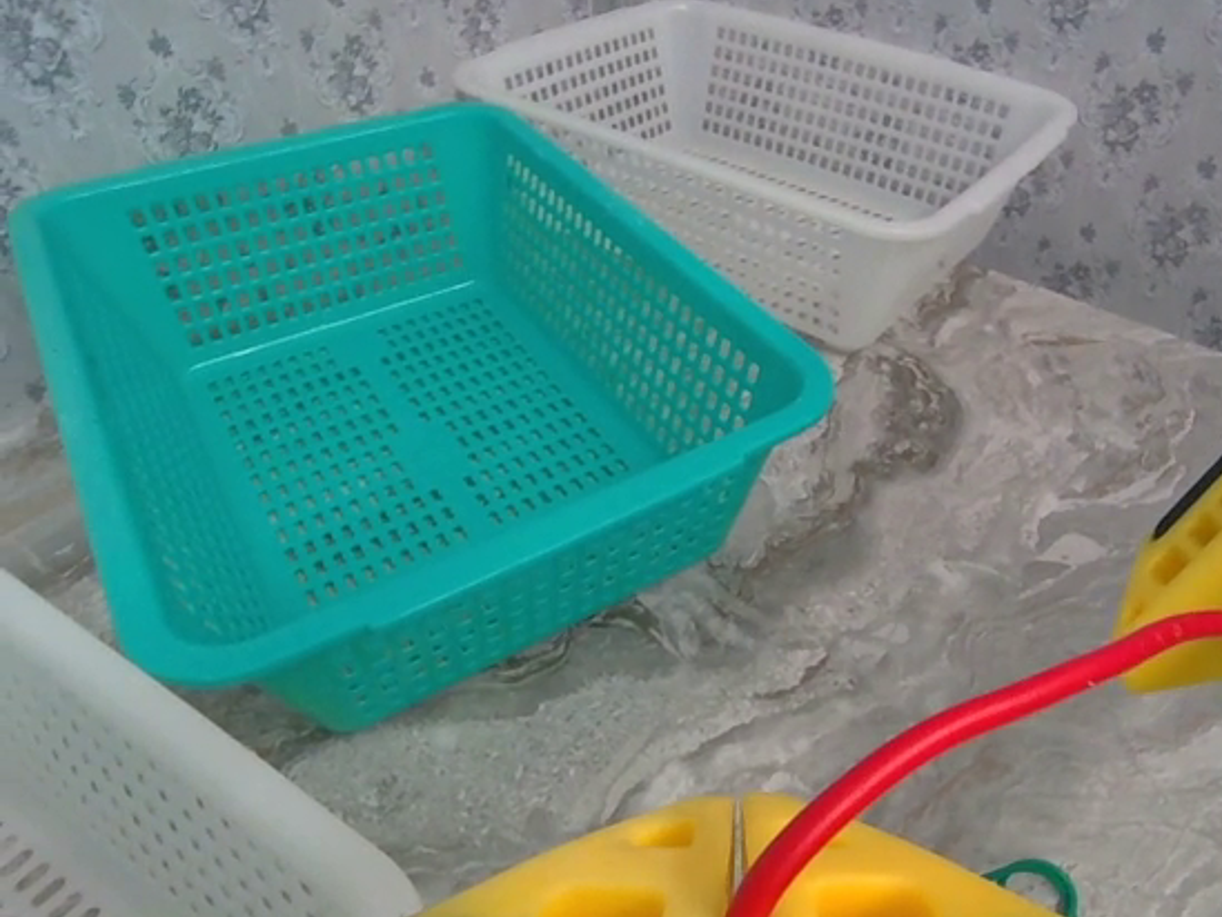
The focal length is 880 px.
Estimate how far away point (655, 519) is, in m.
0.34
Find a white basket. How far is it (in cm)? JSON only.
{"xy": [833, 170], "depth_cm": 68.7}
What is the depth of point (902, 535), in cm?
43.6
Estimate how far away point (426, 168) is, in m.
0.52
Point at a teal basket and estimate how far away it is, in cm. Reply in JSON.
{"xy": [403, 403], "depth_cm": 48.5}
